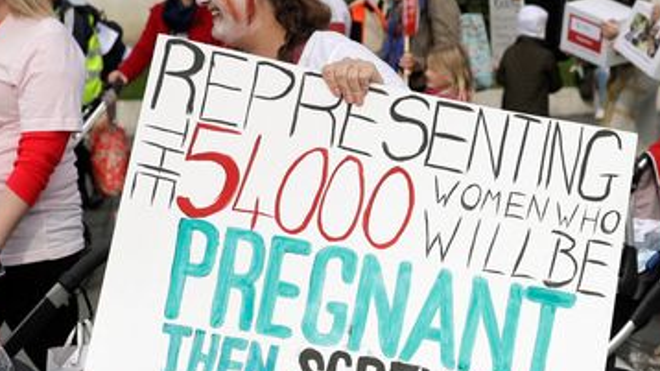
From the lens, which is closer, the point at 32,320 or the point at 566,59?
the point at 32,320

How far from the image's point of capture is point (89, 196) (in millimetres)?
8691

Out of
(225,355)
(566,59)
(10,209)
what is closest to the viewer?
(225,355)

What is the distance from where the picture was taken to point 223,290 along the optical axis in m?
2.80

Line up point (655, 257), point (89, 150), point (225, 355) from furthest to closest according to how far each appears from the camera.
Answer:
point (89, 150) → point (655, 257) → point (225, 355)

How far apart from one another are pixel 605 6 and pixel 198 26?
7.65 feet

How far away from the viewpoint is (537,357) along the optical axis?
2913mm

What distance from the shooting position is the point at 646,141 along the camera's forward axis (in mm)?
8228

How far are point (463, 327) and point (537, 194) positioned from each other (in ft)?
1.16

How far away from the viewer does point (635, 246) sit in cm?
434

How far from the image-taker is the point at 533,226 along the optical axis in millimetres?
2964

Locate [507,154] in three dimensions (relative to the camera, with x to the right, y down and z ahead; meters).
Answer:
(0.41, -0.07, 2.98)

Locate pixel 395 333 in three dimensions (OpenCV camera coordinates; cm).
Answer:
(15, 33, 287)

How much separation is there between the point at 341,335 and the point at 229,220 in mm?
358

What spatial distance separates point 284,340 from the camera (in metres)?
2.82

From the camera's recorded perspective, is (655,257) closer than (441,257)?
No

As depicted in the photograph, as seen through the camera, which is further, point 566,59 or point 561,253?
point 566,59

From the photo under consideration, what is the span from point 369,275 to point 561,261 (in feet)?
1.47

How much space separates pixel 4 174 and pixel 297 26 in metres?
1.04

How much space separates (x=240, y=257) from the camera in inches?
111

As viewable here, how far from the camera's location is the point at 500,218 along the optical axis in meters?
2.96

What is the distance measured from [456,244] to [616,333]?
5.02 feet

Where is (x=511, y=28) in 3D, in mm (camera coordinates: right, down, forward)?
(1407, -1217, 10137)
